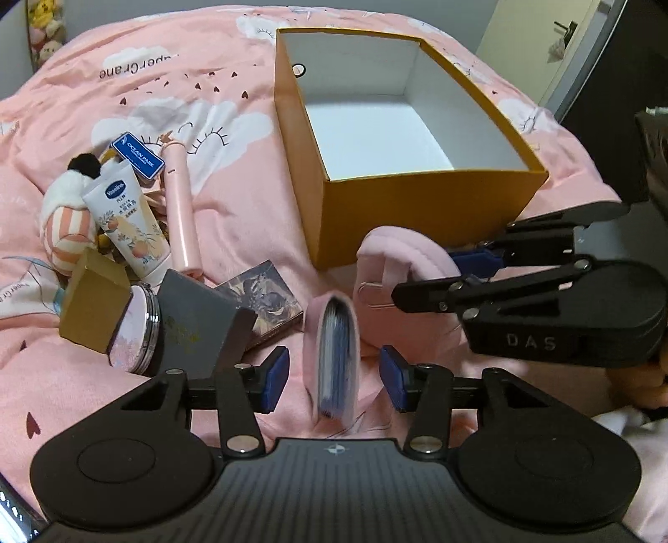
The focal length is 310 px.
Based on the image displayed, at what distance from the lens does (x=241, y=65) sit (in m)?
0.449

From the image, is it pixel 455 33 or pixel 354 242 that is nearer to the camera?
pixel 354 242

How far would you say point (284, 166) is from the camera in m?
0.337

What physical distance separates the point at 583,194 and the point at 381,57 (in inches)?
13.51

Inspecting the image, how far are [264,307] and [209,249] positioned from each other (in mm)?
90

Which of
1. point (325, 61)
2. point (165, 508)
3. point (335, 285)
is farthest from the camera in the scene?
point (325, 61)

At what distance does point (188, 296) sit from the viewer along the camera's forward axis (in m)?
0.204

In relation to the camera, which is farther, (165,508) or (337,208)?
(337,208)

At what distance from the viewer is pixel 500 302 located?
0.377 ft

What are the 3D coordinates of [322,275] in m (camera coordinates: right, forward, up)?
(-0.013, 0.288, 0.005)

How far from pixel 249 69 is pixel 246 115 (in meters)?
0.129

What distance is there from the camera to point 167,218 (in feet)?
0.888

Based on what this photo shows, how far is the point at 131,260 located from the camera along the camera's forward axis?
0.233 m

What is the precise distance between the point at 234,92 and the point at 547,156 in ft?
1.454

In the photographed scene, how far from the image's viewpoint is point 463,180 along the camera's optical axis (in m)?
0.216

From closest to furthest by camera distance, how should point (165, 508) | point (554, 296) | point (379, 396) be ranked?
point (165, 508)
point (554, 296)
point (379, 396)

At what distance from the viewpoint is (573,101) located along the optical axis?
135.5 cm

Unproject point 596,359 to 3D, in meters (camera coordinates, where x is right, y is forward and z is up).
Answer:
(0.090, 0.078, -0.027)

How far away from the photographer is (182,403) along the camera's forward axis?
0.257 feet

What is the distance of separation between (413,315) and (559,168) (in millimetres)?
335

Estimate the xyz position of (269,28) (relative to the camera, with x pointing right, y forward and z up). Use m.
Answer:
(-0.172, 0.600, 0.654)

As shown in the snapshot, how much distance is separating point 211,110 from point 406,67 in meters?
0.298
